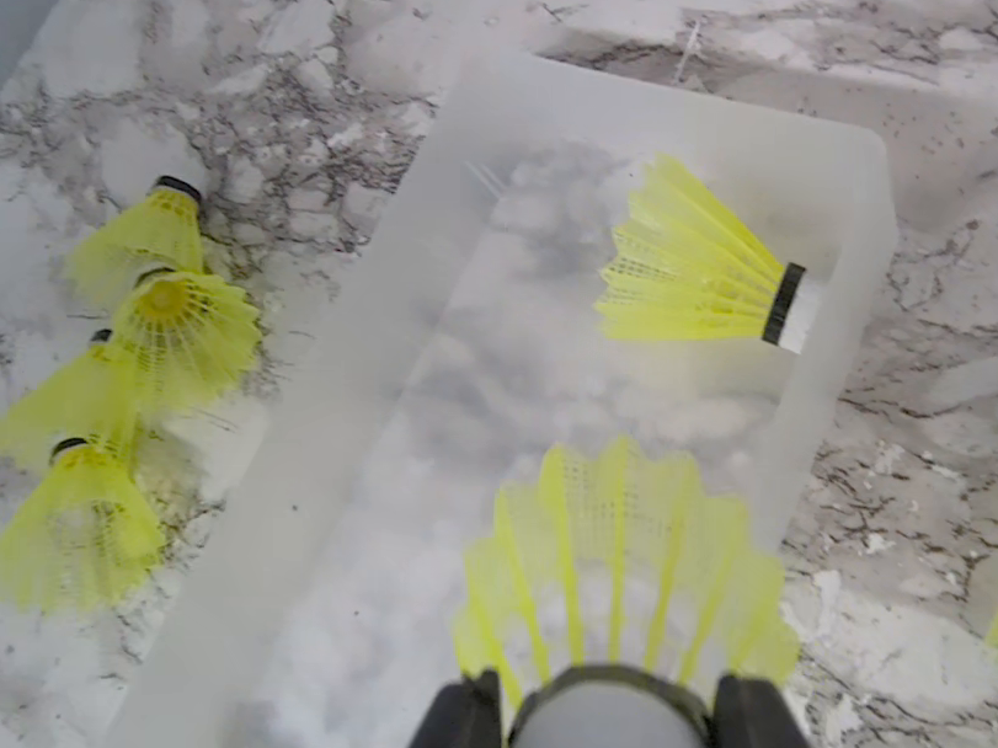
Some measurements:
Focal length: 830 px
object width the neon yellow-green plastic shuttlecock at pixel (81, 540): 58 mm
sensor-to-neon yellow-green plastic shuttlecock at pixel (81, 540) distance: 371 mm
